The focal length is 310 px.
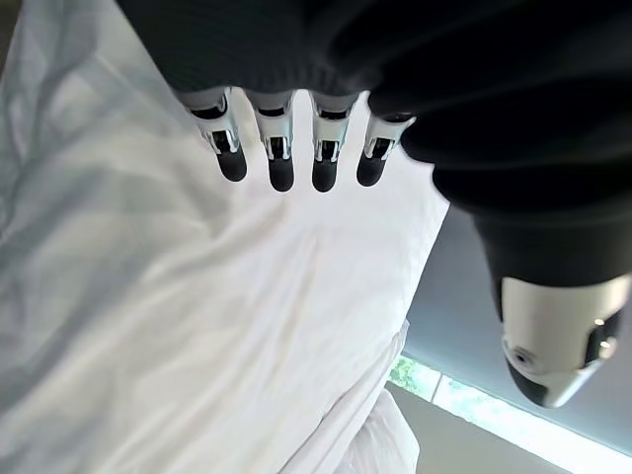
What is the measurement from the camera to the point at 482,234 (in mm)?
75

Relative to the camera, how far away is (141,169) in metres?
0.185

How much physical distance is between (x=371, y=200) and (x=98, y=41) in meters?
0.306

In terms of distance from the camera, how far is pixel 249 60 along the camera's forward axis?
0.214 ft

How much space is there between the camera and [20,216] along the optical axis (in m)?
0.174

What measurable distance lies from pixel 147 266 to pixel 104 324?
0.045 meters

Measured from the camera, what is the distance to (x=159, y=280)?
20.8 cm

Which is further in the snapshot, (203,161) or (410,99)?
(203,161)

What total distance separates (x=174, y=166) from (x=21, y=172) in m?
0.079

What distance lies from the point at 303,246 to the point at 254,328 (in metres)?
0.092

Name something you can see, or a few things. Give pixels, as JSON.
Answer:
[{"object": "duvet", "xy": [198, 336]}]

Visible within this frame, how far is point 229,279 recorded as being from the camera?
0.247m

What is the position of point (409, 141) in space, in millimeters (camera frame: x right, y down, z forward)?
(20, -26, 71)

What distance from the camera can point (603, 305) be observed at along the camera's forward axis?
0.068 meters

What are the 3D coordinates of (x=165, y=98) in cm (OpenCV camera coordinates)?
(-9.3, -9.2, 18.3)

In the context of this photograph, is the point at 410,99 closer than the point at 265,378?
Yes

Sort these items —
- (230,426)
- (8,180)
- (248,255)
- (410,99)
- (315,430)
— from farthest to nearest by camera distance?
(315,430), (230,426), (248,255), (8,180), (410,99)

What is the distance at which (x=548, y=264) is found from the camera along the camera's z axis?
0.067m
